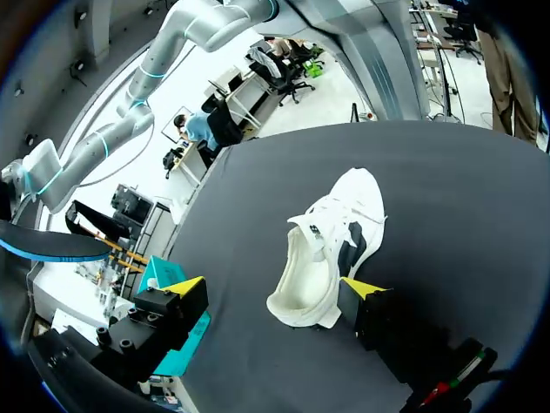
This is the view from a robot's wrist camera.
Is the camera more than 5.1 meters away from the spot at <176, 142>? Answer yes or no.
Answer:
no
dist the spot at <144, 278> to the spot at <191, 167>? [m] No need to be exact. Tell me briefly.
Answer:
Looks like 2.7 meters.
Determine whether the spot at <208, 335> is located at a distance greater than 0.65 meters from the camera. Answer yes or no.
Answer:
no
